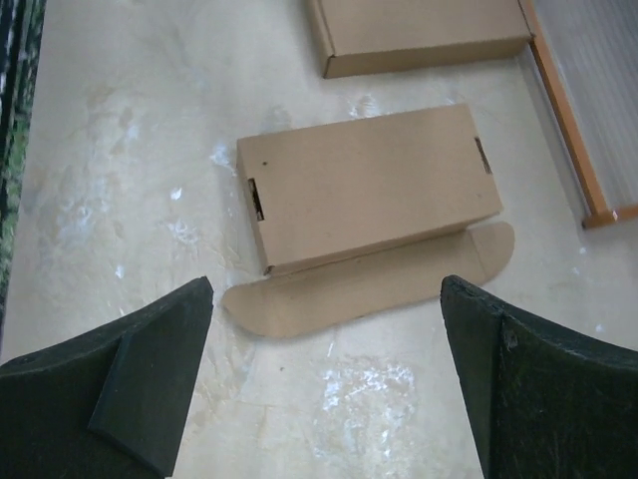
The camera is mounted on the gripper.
Need depth of the spot at column 215, row 334 from the camera. [mm] Return JSON.
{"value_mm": 288}
Tell me: the spot at column 130, row 220 or the spot at column 153, row 398, which is nearer the camera? Return JSON.
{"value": "spot at column 153, row 398"}
Between the spot at column 96, row 361 and the spot at column 398, row 44, how far is it in mm? Return JSON.
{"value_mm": 336}
Find the real distance, not the image one, between the spot at column 117, row 245 and the spot at column 215, row 334. [mm] Return JSON.
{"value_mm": 98}
How far does the spot at column 398, row 44 lie from the point of view of this shot in mm? Return JSON.
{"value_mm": 330}
Which lies at a shorter distance from the camera: the spot at column 117, row 245 or the spot at column 96, row 361? Return JSON.
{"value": "spot at column 96, row 361"}
How far is it from the spot at column 130, row 220 over to the spot at column 153, row 398 in mm? Return JSON.
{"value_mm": 225}
Depth to the spot at column 125, row 436, please. [mm] Return JSON.
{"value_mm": 87}
